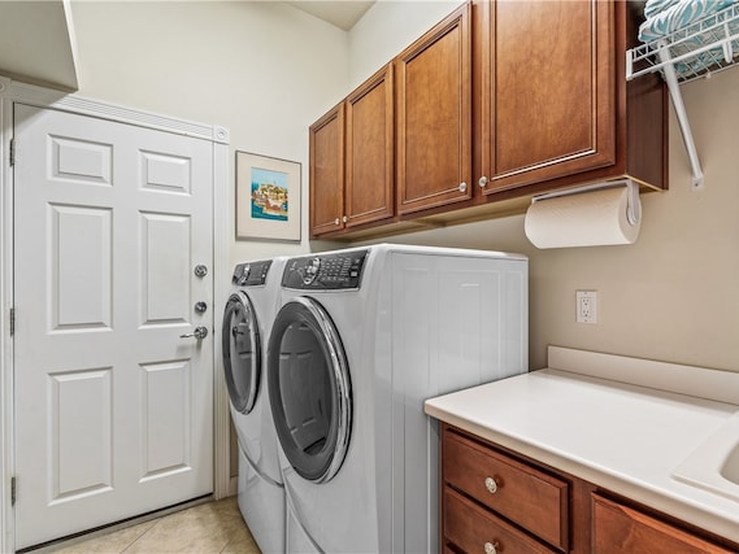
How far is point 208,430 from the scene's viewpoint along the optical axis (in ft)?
7.11

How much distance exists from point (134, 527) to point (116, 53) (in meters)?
2.40

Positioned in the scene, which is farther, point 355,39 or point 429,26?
point 355,39

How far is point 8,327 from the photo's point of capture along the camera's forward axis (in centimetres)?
171

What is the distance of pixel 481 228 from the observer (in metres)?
1.79

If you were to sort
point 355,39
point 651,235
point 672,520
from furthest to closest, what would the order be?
point 355,39 → point 651,235 → point 672,520

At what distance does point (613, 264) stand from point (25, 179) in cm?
247

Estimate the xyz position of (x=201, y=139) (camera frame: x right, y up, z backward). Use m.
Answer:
(-0.94, 0.77, -2.15)

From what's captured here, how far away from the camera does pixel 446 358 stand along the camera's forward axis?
3.75 feet

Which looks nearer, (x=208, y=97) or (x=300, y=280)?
(x=300, y=280)

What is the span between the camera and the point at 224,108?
7.38 ft

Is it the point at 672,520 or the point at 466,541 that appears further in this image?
the point at 466,541

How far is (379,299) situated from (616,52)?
884 millimetres

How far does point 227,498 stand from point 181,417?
0.55 meters

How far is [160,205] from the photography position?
2036 mm

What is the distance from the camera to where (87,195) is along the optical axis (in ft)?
6.14

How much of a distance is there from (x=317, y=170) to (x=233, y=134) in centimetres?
53

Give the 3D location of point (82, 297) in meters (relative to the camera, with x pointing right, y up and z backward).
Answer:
(-1.38, -0.10, -1.86)

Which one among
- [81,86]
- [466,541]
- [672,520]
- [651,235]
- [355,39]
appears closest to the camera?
[672,520]

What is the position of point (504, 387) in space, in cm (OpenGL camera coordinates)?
(44, -36, -123)

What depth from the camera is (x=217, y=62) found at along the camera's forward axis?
7.35ft

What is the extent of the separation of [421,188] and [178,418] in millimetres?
1761

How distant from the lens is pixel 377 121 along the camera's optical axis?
6.15 feet
